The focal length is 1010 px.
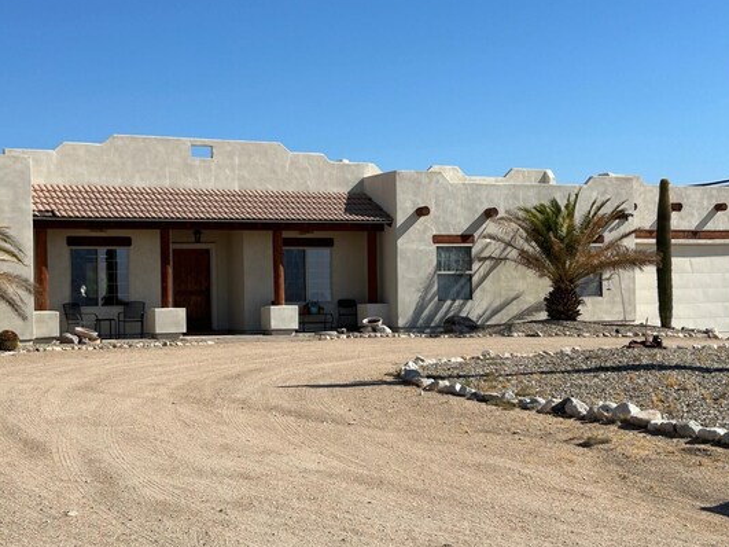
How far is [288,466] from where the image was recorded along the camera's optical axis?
893 centimetres

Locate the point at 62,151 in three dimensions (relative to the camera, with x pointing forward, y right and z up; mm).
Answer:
(25610, -7650, 3077)

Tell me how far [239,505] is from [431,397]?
6082 mm

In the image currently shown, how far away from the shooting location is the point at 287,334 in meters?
26.2

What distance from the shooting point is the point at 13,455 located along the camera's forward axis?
30.5ft

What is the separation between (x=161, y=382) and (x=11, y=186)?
9963mm

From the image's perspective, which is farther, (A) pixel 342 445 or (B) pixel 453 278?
(B) pixel 453 278

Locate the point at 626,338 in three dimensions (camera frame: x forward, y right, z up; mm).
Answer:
(25245, 6498, -1617)

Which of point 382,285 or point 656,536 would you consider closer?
point 656,536

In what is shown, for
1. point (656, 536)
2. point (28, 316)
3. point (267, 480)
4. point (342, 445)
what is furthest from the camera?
point (28, 316)

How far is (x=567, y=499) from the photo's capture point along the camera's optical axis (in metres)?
7.81

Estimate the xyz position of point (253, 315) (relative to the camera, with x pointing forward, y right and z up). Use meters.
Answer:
(26.97, -2.96, -1.11)

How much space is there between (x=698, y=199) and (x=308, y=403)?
22.9m

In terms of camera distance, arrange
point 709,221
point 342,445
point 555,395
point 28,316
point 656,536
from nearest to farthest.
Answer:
point 656,536 → point 342,445 → point 555,395 → point 28,316 → point 709,221

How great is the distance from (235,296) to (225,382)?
12.6 metres

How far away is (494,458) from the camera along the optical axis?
30.9 ft

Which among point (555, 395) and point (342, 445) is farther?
point (555, 395)

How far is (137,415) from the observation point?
1191 centimetres

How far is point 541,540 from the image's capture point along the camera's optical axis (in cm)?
660

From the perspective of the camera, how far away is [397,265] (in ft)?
89.6

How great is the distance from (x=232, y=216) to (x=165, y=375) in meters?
9.72

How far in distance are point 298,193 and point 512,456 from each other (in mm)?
19162

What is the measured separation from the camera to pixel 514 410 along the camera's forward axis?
39.7 feet
